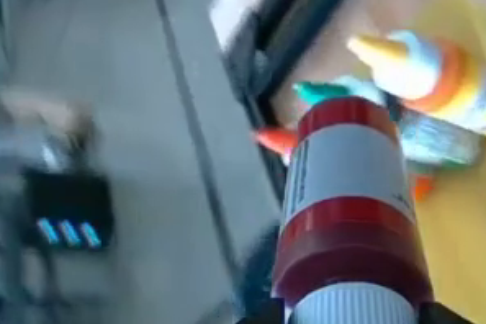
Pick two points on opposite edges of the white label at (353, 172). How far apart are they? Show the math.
Actual size ≈ 3.0 cm
Edge pixels: (288, 175), (403, 171)
Size in pixels = √((403 − 288)² + (175 − 171)²) = 115 px
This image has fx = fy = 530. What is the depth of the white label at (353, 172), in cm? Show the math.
Depth = focal length × actual size ÷ size in pixels = 530 × 3.0 ÷ 115 = 13.8 cm
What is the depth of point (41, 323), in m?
3.288
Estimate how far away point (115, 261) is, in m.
3.217
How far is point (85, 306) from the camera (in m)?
3.430
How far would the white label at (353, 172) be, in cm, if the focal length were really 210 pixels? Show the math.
Depth = focal length × actual size ÷ size in pixels = 210 × 3.0 ÷ 115 = 5.5 cm
